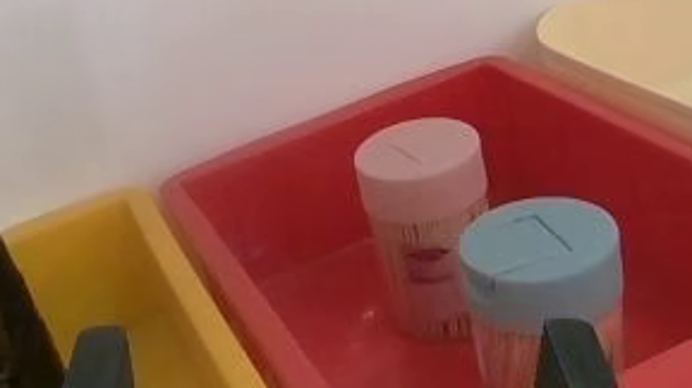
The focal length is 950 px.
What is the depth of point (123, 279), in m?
0.434
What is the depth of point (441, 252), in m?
0.367
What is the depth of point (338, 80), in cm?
44.8
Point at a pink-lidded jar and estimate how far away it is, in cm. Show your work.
Pixel: (420, 171)
Opposite edges: (412, 120), (448, 335)
Apparent span = √((448 - 412)² + (335 - 120)²) = 218 px
Physical span ≈ 8.9 cm
Distance from the camera = focal length × physical span / apparent span = 950 × 8.9 / 218 = 38.8 cm
